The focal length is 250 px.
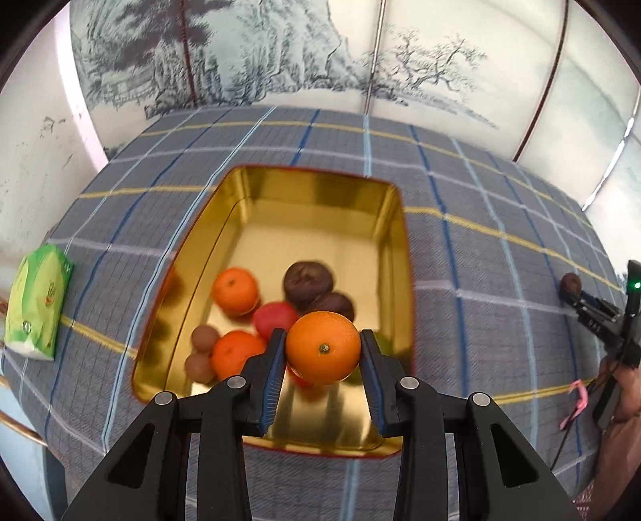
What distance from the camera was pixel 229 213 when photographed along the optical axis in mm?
247

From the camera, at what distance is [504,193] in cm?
35.0

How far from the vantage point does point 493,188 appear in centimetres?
34.9

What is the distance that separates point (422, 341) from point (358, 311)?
0.201 feet

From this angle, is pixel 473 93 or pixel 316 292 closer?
pixel 316 292

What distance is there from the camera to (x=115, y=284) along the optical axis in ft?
0.65

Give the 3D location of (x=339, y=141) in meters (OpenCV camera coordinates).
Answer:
(0.030, -0.217, 0.371)

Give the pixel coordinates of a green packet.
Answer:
(38, 301)

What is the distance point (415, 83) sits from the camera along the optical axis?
46.4 centimetres

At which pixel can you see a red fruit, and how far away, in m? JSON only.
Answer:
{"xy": [275, 319], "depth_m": 0.167}

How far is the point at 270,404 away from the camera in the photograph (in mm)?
73

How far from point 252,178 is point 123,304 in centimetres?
19.2

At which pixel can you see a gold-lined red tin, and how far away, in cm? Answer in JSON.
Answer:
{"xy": [317, 188], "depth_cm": 25.2}

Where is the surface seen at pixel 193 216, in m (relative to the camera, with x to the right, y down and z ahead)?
(-0.151, -0.064, 0.256)

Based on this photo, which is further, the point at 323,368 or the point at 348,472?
the point at 348,472

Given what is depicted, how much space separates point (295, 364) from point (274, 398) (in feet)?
0.08

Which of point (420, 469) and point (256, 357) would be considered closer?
point (420, 469)

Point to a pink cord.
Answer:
[579, 401]

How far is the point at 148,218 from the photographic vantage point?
0.825 ft

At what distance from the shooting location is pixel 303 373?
3.96 inches

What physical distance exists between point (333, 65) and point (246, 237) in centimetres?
53.8
